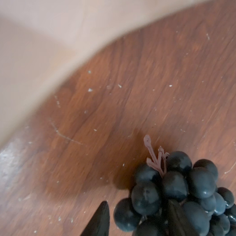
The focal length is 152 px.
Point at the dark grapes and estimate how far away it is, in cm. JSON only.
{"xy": [174, 185], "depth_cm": 9.2}
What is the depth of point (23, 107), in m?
0.074
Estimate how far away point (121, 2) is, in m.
0.077
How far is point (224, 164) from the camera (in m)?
0.175
